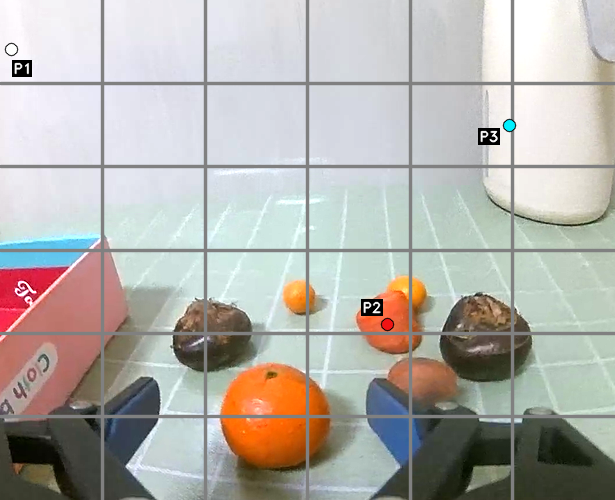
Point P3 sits 32 cm from the camera.
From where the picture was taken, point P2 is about 21 cm away.
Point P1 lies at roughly 45 cm from the camera.
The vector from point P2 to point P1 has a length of 59 cm.
